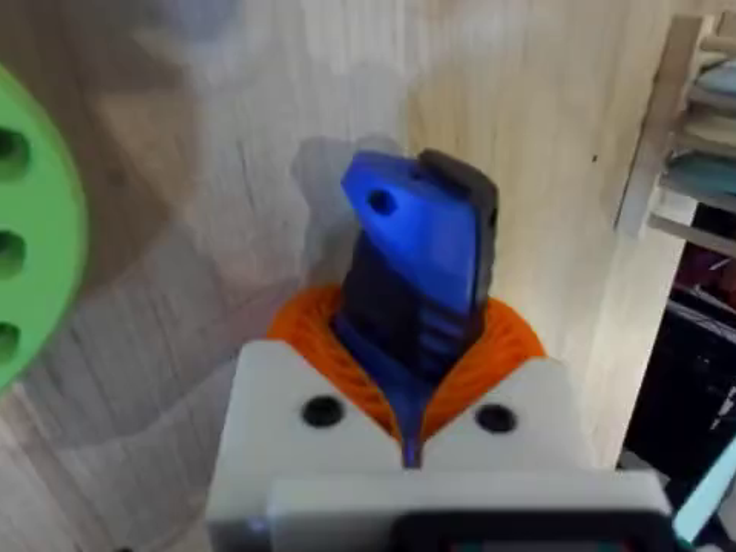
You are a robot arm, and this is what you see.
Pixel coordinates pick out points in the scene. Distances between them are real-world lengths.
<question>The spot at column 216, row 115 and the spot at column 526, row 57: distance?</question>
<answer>Approximately 13.1 centimetres</answer>
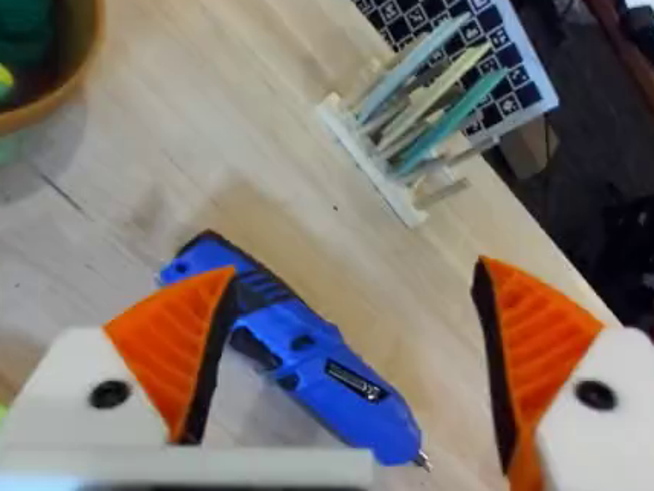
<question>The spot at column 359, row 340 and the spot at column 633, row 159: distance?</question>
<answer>Approximately 284.9 centimetres</answer>
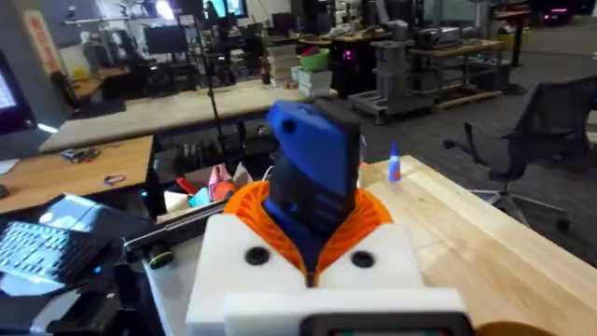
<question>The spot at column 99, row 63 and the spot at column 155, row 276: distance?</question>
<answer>Approximately 426.8 centimetres</answer>
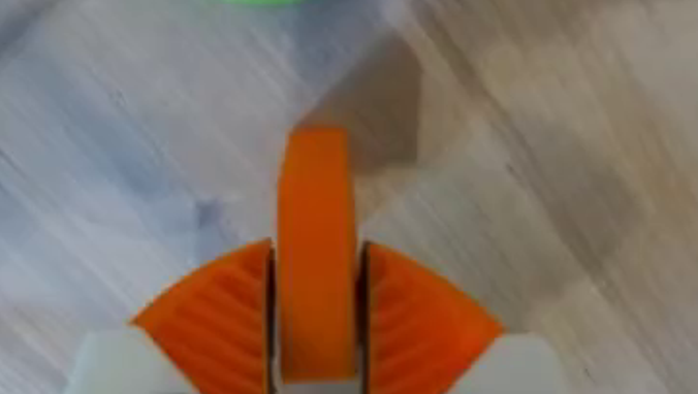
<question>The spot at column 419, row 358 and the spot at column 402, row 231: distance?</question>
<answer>Approximately 10.5 centimetres</answer>
